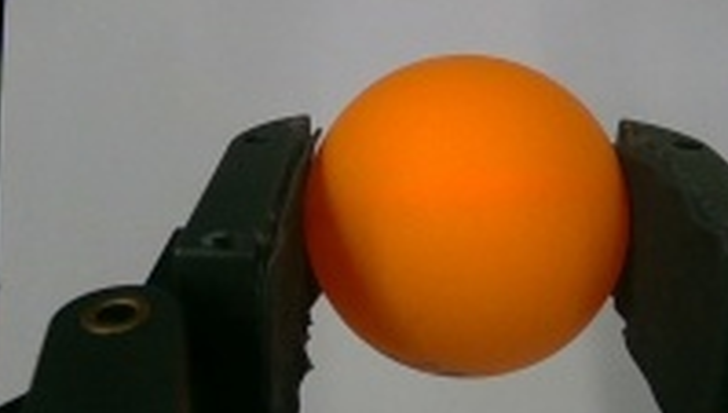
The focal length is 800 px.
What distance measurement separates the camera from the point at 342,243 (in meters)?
0.086

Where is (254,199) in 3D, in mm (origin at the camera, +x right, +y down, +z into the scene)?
(-11, -1, 81)

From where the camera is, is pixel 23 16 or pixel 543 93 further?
pixel 23 16

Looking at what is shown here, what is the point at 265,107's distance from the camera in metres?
0.286

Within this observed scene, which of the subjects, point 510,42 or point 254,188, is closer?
point 254,188

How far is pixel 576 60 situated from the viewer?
0.914 ft

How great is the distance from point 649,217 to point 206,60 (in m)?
0.231

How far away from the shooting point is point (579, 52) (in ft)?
0.916

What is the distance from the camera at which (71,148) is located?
0.951 ft

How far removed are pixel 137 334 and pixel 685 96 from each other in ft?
0.812

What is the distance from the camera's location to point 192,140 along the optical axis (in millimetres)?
286

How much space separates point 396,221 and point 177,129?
0.720ft

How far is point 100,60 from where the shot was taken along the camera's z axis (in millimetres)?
297

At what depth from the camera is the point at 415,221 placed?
0.266 ft

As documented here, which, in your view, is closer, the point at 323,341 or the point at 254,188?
the point at 254,188

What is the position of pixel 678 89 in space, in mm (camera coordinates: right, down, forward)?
(110, -41, 272)

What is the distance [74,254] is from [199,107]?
0.217ft

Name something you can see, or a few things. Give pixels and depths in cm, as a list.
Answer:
- orange ball (470, 217): 8.0 cm
